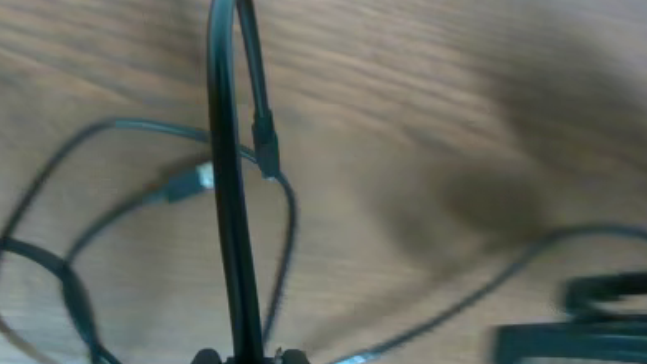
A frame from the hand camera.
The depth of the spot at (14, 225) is 25.2 cm.
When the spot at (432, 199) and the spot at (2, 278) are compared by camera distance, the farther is the spot at (432, 199).
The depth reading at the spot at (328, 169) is 32.4 cm.
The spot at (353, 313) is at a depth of 30.7 cm.
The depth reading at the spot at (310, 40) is 34.2 cm.
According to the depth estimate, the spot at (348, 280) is 31.1 cm from the camera.
